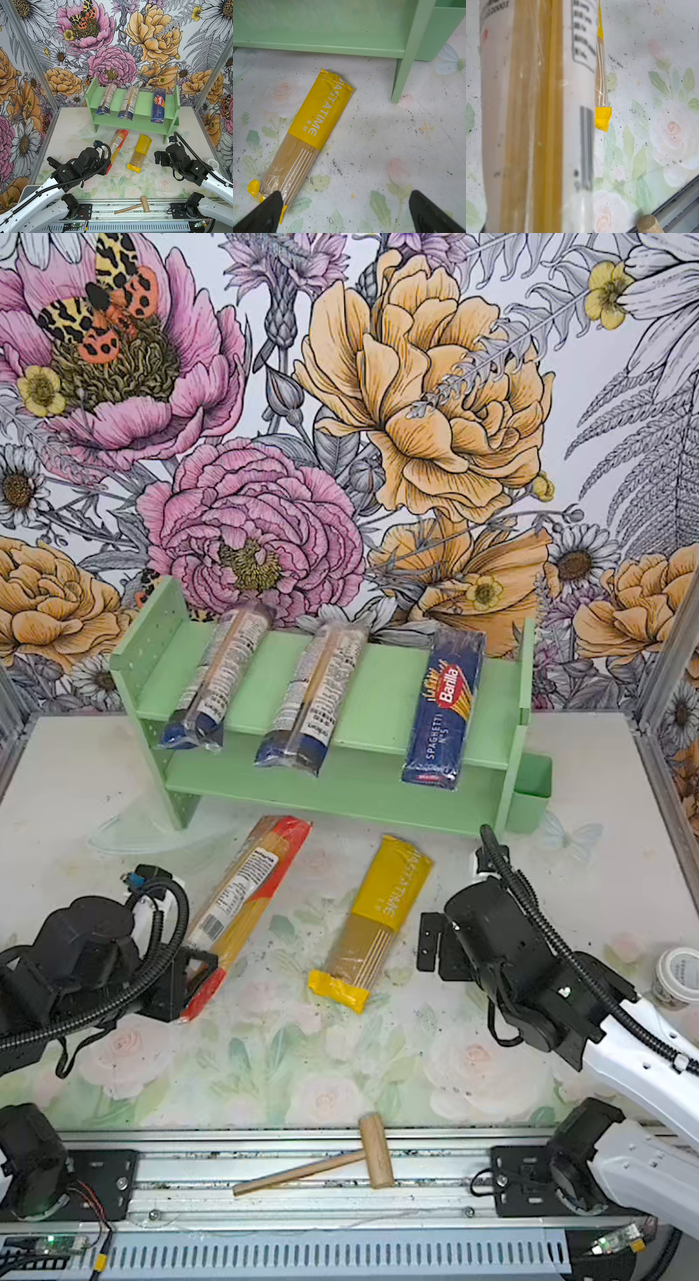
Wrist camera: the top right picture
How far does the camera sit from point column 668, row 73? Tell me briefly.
The camera sees point column 668, row 73 at a depth of 44.6 cm.
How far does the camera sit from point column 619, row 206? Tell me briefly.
The camera sees point column 619, row 206 at a depth of 33.5 cm.
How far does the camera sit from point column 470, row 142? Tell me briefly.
The camera sees point column 470, row 142 at a depth of 23.6 cm.
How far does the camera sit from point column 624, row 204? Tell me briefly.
The camera sees point column 624, row 204 at a depth of 33.9 cm.
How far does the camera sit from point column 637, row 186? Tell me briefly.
The camera sees point column 637, row 186 at a depth of 35.8 cm.
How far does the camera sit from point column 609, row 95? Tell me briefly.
The camera sees point column 609, row 95 at a depth of 36.1 cm.
